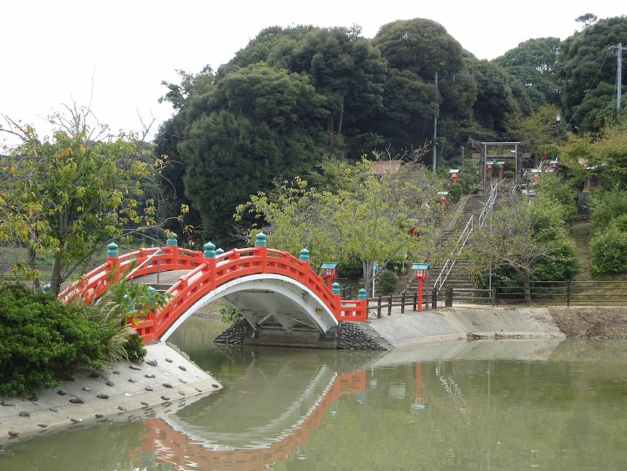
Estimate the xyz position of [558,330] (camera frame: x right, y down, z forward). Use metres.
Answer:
(8.02, 3.11, 25.45)

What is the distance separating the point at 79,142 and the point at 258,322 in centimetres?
1100

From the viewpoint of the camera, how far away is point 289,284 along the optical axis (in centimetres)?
1942

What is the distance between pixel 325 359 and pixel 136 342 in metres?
7.36

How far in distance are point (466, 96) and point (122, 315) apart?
3796 cm

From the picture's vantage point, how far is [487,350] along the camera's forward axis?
72.6 feet

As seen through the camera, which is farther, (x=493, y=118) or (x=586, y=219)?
(x=493, y=118)

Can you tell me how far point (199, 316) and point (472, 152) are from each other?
22568 mm

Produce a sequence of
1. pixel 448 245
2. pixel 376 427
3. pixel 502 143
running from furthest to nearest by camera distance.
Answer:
pixel 502 143 > pixel 448 245 > pixel 376 427

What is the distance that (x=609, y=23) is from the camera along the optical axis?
155 ft

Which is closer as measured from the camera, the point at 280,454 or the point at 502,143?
the point at 280,454

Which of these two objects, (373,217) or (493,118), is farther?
(493,118)

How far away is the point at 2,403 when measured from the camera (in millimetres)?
10719

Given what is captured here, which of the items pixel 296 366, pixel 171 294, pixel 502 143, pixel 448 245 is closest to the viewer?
pixel 171 294

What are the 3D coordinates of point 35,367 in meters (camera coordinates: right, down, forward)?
(-3.99, 1.90, 11.18)

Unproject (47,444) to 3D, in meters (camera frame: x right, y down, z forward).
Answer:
(-3.53, 2.77, 10.33)

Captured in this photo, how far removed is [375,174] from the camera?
35.4 m

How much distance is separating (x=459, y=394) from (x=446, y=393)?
0.85 feet

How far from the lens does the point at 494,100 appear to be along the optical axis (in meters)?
51.2

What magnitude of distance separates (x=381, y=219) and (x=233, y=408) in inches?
470

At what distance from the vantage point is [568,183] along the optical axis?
35.3m

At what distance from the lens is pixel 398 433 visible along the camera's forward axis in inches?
471

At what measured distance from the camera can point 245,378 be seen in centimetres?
1691
